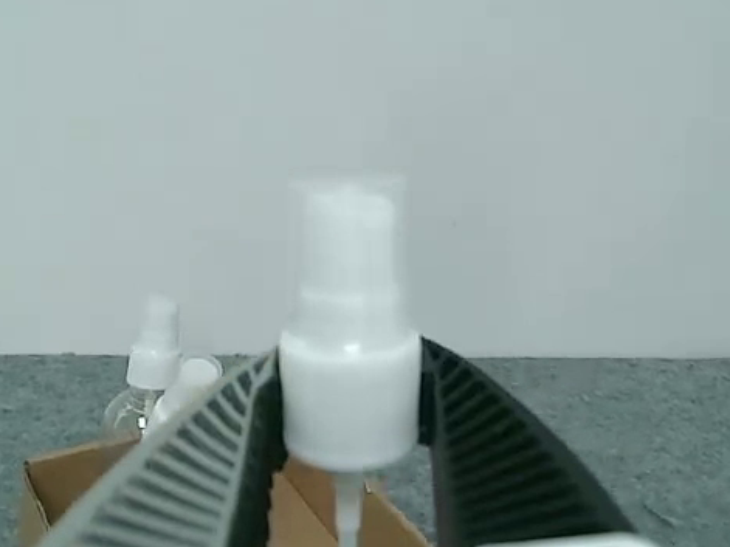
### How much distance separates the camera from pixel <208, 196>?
Approximately 52.0cm

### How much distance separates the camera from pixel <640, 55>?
Approximately 58.3cm

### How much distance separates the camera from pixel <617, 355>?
Approximately 75.0cm

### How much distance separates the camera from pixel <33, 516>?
Approximately 34.0cm

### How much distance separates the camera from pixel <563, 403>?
Approximately 60.3cm

